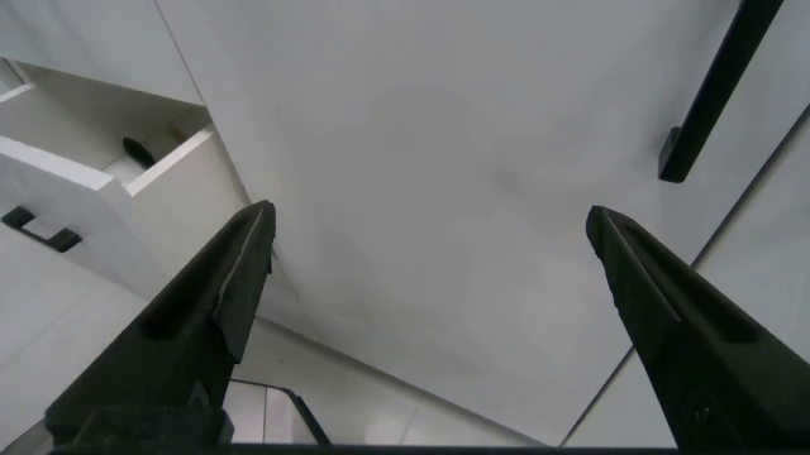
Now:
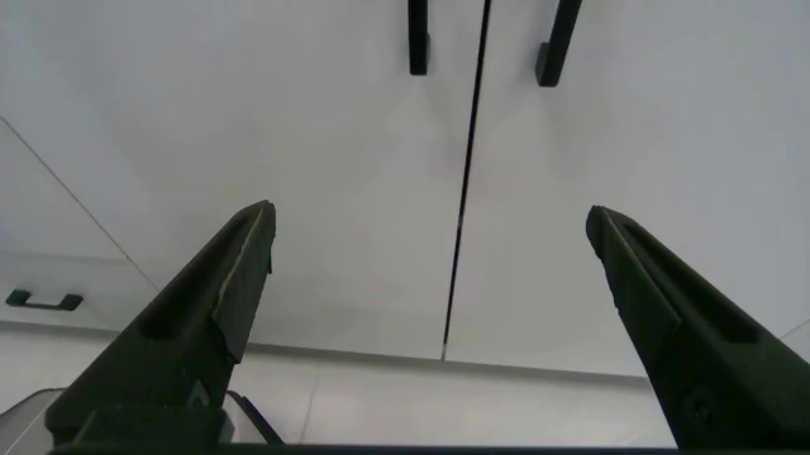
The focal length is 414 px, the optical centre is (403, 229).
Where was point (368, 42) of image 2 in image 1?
[602, 129]
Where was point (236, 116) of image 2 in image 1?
[424, 172]
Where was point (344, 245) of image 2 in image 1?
[492, 312]
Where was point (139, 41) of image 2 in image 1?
[356, 89]
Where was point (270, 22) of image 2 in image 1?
[495, 92]
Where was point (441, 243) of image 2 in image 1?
[605, 342]
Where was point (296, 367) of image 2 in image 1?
[399, 401]
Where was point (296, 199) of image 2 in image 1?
[458, 258]
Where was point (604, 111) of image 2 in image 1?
out of view
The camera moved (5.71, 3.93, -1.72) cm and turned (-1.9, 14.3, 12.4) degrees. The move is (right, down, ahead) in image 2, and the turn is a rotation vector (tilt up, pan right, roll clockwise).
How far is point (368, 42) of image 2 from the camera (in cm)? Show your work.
In image 1: (602, 129)
Lens distortion: small
Without the rotation = (602, 129) rotated by (1.9, -14.3, -12.4) degrees = (463, 95)
Shift in x = 463 − 368 = 95 px
Pixels from centre = 463 − 403 = 60 px
Depth = (focal length × move right − pixels from centre × move ahead) ÷ shift = (414 × 5.71 − 60 × (-1.72)) ÷ 95 = (2363.94 − (-103.2)) ÷ 95 = 2467.14 ÷ 95 = 26.0 cm
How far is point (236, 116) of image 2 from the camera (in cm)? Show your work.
In image 1: (424, 172)
Lens distortion: small
Without the rotation = (424, 172) rotated by (1.9, -14.3, -12.4) degrees = (305, 165)
Shift in x = 305 − 236 = 69 px
Pixels from centre = 305 − 403 = -98 px
Depth = (focal length × move right − pixels from centre × move ahead) ÷ shift = (414 × 5.71 − (-98) × (-1.72)) ÷ 69 = (2363.94 − 168.56) ÷ 69 = 2195.38 ÷ 69 = 31.8 cm
